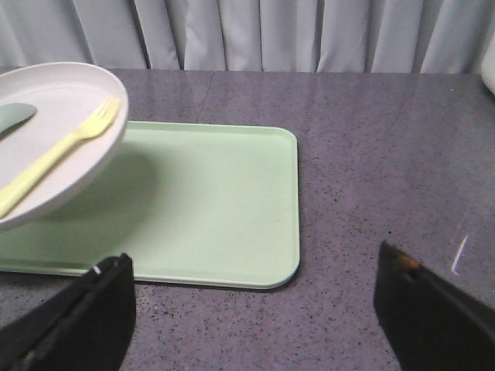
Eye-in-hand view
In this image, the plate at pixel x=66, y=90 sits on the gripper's left.
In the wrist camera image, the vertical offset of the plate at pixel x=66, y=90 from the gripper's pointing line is 9 millimeters up.
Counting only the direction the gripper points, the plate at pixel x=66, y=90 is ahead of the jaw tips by 347 millimeters.
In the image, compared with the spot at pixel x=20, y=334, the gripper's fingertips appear higher.
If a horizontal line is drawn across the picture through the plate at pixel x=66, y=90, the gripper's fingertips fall below it.
